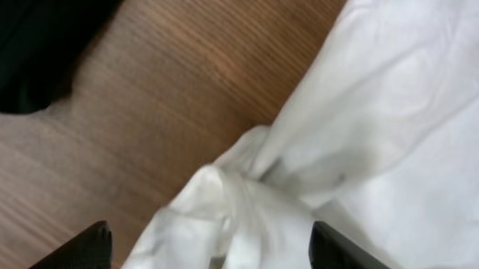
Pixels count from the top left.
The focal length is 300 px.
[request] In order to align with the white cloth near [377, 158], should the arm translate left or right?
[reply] right
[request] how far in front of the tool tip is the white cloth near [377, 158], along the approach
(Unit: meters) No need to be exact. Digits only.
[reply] 0.08
